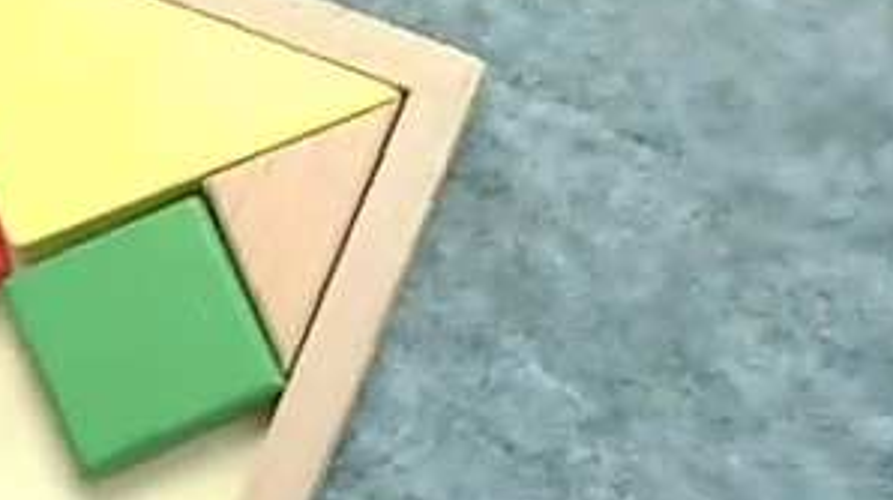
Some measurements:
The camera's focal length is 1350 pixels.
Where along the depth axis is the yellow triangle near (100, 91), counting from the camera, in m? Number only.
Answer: 0.221
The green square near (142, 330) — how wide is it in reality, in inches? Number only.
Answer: 1.4
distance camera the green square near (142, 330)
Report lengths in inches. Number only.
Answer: 8.4
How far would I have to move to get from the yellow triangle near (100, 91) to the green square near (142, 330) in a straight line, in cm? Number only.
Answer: 4.1
